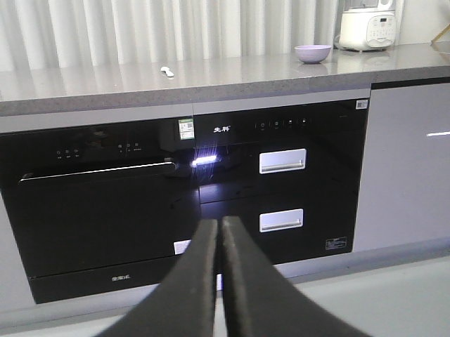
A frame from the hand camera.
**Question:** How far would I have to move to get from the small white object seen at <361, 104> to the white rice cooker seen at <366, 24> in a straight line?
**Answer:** About 0.524 m, straight-line.

